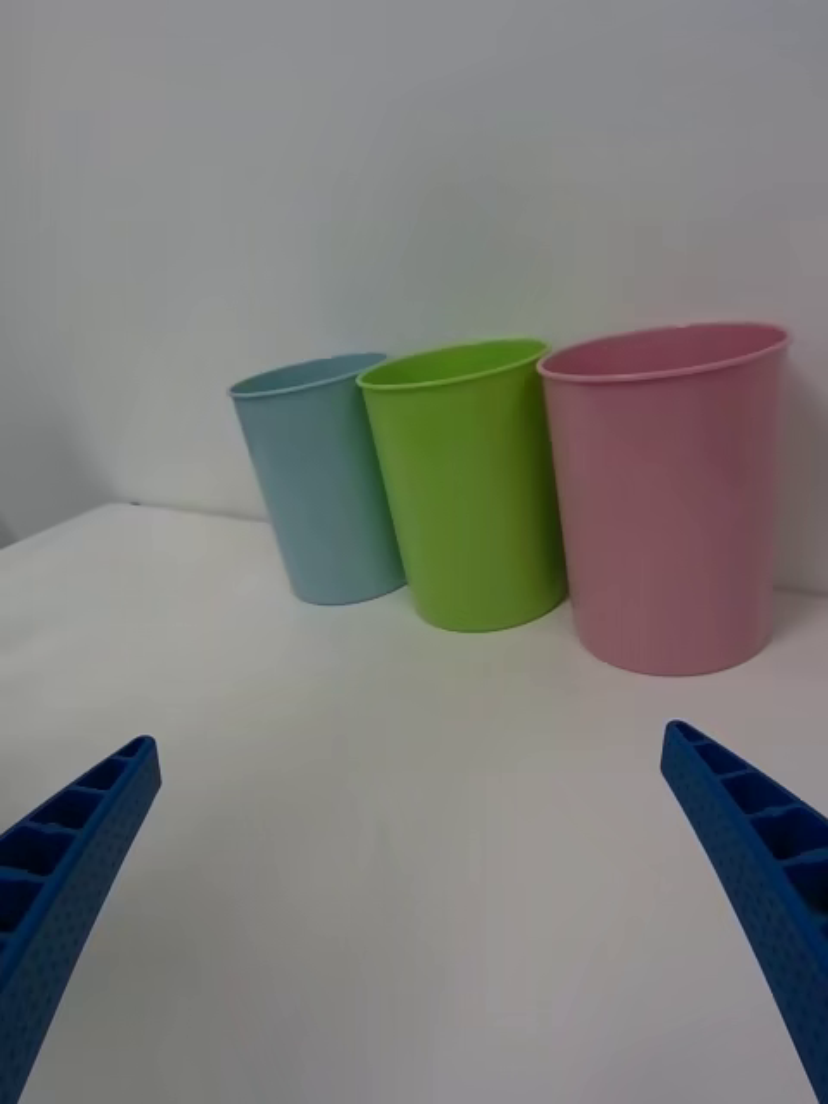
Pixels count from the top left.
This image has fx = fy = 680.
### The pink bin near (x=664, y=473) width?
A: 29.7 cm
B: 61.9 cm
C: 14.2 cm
C

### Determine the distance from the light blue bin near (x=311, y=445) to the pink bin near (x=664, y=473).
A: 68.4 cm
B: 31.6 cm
B

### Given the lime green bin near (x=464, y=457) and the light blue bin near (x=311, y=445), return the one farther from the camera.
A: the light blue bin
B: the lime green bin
A

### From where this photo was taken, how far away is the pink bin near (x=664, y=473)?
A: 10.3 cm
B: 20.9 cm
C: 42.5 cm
C

